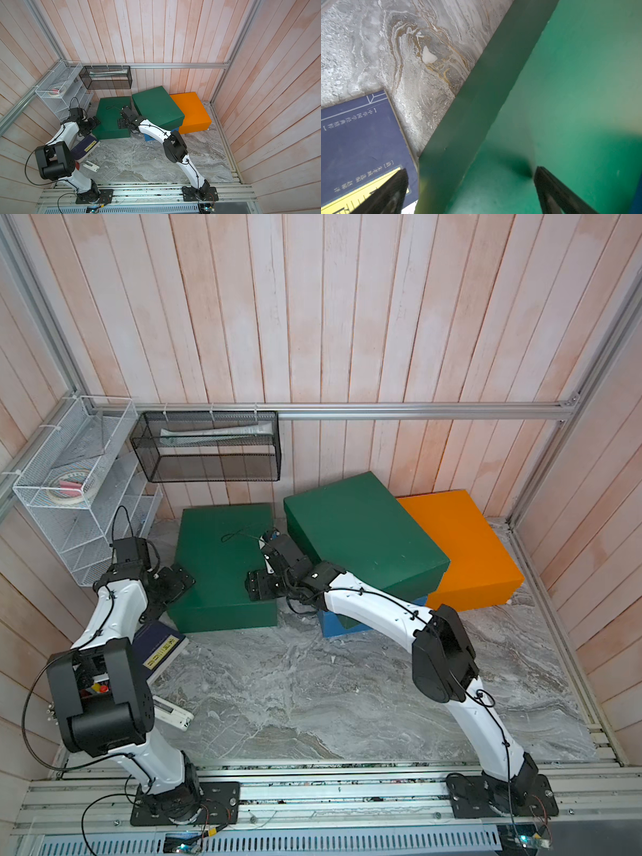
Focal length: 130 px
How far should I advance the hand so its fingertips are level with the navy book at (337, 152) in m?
0.038
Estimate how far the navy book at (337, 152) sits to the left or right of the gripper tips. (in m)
0.141 left
